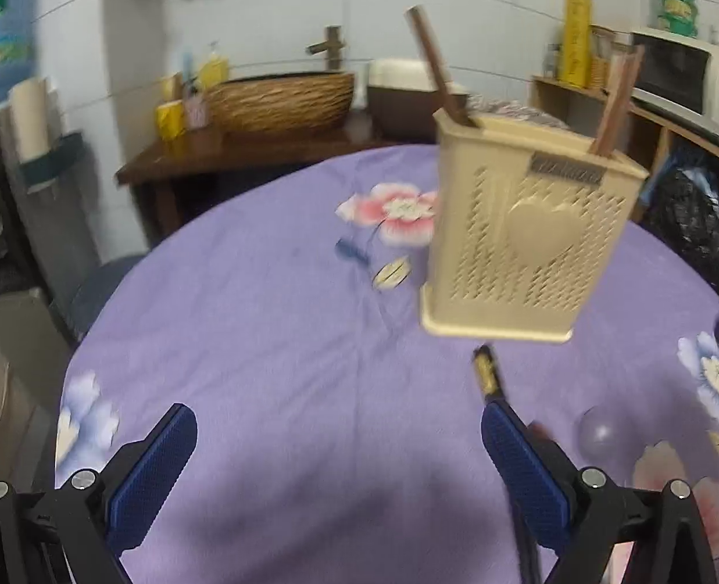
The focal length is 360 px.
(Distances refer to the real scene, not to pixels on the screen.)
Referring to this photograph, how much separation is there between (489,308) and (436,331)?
4.4 cm

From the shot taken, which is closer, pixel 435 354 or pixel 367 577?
pixel 367 577

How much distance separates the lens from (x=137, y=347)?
242 mm

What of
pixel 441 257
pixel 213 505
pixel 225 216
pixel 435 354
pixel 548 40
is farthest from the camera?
pixel 548 40

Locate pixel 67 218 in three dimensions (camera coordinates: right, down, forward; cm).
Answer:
(-72.1, -19.3, 65.2)

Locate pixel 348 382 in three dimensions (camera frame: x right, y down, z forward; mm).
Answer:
(-7, 60, 231)

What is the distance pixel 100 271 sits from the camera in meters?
0.764

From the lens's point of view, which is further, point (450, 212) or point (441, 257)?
point (441, 257)

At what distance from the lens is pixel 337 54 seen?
895mm

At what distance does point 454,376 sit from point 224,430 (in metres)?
0.156

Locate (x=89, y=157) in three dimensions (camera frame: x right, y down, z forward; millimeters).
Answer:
(-664, -346, 654)

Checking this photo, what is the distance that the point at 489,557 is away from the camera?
140 mm

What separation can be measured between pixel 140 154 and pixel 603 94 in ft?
4.309

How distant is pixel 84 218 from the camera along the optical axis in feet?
2.423

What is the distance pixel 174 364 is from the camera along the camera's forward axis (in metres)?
0.234

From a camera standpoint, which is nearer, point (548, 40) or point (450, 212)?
point (450, 212)

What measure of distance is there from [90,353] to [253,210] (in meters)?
0.261

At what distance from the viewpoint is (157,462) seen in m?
0.073

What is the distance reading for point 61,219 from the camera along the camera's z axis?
24.77 inches

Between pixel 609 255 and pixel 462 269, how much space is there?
0.374 ft

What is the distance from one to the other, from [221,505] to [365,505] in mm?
79

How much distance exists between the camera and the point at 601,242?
0.665ft

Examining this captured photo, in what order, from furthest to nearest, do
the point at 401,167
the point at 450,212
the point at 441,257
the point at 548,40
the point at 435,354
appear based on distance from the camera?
the point at 548,40
the point at 401,167
the point at 435,354
the point at 441,257
the point at 450,212
